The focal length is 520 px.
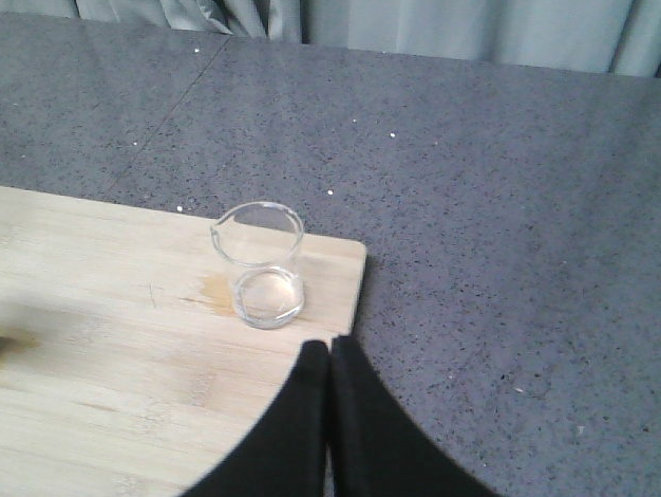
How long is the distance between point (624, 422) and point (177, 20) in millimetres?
612

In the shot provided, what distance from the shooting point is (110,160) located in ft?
1.47

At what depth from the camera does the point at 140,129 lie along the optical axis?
1.576 ft

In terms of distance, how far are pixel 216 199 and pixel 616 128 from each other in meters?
0.38

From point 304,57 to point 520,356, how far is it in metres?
0.41

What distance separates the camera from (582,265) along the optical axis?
366 mm

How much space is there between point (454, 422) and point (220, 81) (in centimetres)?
41.6

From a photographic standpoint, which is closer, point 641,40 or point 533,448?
point 533,448

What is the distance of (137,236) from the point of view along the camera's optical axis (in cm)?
36.0

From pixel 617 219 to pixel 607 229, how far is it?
17 mm

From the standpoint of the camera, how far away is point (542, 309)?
340 mm

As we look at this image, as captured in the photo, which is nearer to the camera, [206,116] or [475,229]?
[475,229]

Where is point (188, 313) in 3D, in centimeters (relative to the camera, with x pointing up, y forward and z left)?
(-3.9, 31.4, 8.6)

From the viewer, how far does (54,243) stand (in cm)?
35.5

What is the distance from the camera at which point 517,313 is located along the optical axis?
0.34 metres

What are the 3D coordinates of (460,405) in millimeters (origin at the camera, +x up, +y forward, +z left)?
(-88, 293, -73)

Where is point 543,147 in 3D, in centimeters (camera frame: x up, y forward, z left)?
(9.1, 46.6, -19.2)

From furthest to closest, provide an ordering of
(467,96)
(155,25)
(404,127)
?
(155,25), (467,96), (404,127)

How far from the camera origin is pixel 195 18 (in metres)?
0.61

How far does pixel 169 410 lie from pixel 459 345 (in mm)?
172

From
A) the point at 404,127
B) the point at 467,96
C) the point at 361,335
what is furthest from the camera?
the point at 467,96

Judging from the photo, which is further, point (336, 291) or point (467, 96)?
point (467, 96)

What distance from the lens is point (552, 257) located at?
371mm
